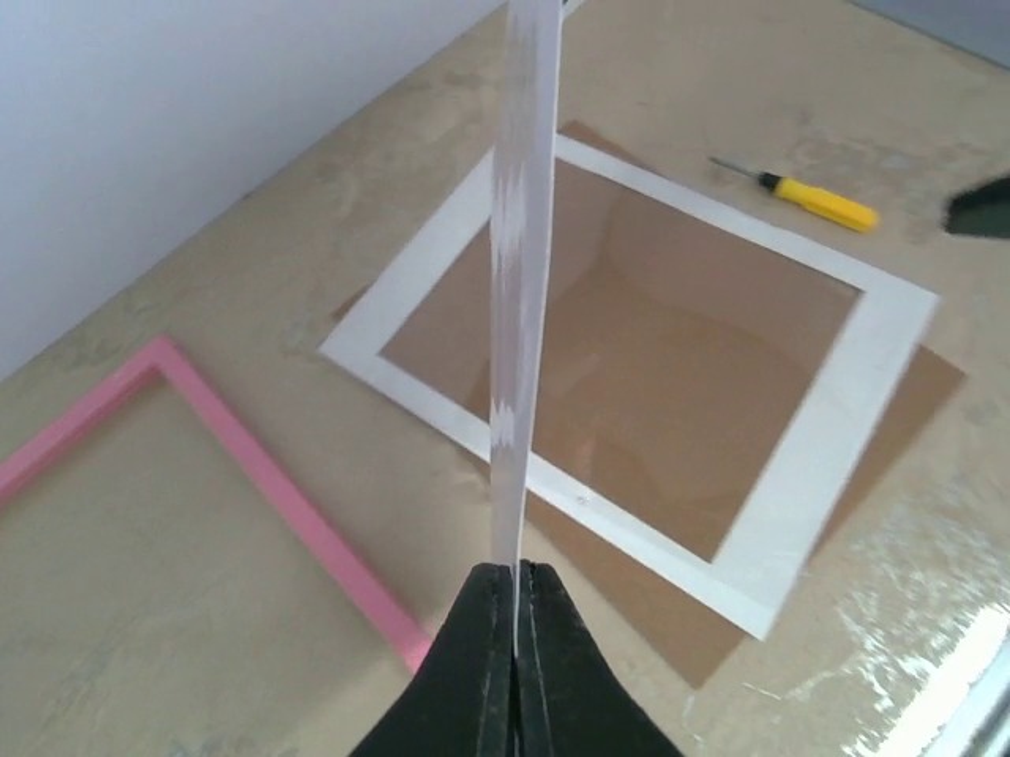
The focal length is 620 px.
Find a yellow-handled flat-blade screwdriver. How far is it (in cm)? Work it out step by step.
Position in the image: (818, 201)
Edge pixels: (710, 157), (877, 225)
Size in the image = sqrt((877 - 710)**2 + (225 - 157)**2) = 180 px
True size ~ 15.3 cm
Distance from the camera = focal length * true size / size in the image = 620 * 15.3 / 180 = 52.7 cm
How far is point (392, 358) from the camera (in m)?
0.51
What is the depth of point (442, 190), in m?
0.59
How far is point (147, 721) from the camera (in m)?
0.42
